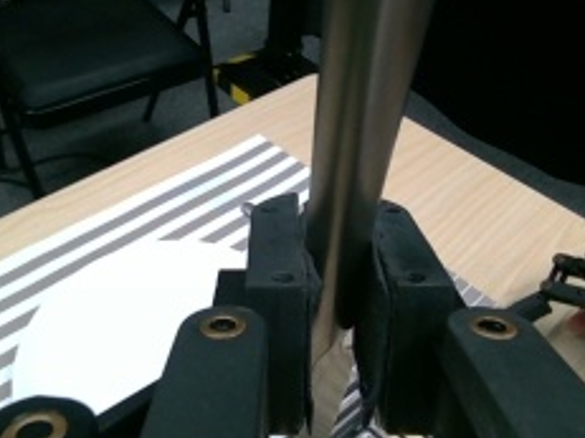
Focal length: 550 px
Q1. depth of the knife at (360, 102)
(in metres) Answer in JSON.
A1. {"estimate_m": 0.067}

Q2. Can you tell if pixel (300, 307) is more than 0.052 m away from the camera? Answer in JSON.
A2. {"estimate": true}

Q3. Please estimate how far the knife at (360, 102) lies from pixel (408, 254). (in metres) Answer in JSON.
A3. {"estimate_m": 0.029}

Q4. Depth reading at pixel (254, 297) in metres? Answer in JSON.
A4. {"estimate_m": 0.078}

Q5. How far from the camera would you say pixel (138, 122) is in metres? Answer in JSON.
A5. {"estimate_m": 1.611}

